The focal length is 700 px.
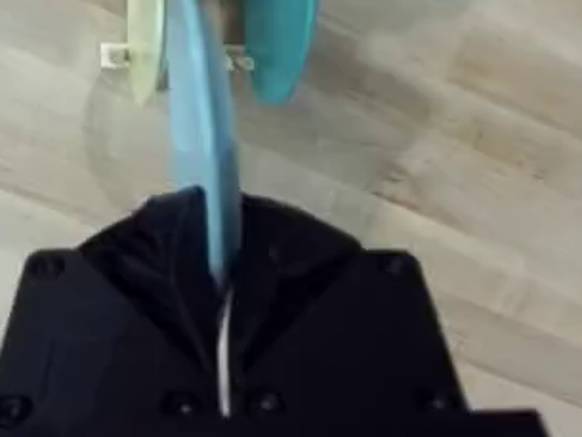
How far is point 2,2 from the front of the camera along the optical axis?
415 mm

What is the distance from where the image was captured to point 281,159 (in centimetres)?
47.6

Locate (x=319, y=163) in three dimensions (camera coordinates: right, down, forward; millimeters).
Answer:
(19, -38, 482)

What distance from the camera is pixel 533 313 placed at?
54.3 centimetres

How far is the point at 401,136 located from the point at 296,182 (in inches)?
3.09

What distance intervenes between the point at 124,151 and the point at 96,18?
0.292 feet

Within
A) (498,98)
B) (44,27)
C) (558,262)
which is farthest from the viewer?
(558,262)

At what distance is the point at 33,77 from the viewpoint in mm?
430

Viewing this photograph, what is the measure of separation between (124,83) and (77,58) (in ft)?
0.11

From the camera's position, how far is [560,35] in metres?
0.49

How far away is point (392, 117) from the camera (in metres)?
0.48

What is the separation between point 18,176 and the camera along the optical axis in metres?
0.45

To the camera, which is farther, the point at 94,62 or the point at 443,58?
the point at 443,58

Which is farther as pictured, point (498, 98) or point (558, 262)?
point (558, 262)

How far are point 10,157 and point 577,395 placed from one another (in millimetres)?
454

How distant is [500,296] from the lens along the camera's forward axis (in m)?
0.54

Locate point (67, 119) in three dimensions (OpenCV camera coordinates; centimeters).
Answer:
(-14.6, -6.5, 44.2)
